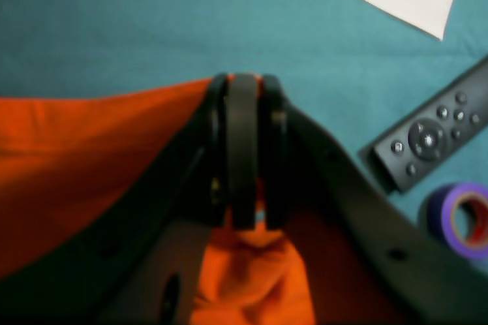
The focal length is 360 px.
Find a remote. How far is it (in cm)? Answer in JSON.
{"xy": [451, 117], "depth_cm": 26.3}
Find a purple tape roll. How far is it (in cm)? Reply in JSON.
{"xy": [469, 196], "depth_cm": 24.8}
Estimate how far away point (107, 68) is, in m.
0.223
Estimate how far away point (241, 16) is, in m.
0.250
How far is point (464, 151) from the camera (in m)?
0.272
